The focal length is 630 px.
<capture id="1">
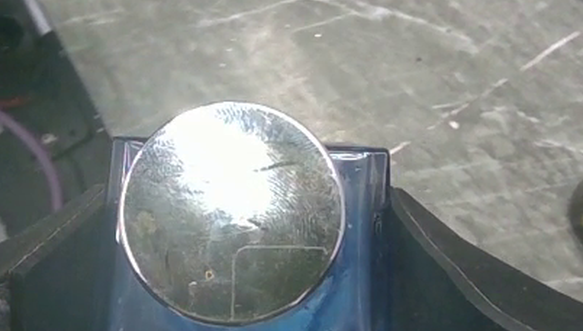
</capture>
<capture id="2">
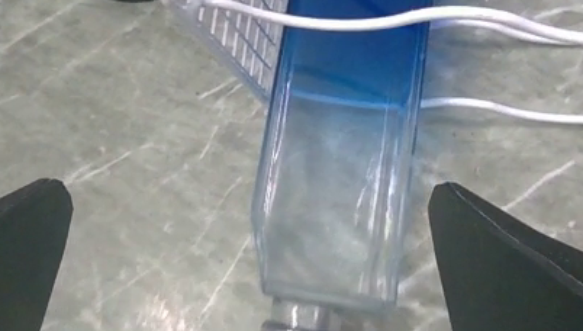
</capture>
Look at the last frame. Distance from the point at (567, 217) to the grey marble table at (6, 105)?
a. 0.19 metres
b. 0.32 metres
b

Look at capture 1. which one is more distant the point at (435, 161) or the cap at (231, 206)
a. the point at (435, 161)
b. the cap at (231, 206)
a

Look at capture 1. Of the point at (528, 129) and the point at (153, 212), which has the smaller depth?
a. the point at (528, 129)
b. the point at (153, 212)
b

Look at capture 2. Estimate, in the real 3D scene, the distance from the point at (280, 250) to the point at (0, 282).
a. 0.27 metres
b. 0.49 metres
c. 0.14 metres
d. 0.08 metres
c

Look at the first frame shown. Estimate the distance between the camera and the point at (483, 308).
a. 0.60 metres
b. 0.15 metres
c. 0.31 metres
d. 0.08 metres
d

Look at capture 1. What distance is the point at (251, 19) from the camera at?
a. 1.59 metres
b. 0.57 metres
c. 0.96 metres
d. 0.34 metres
b

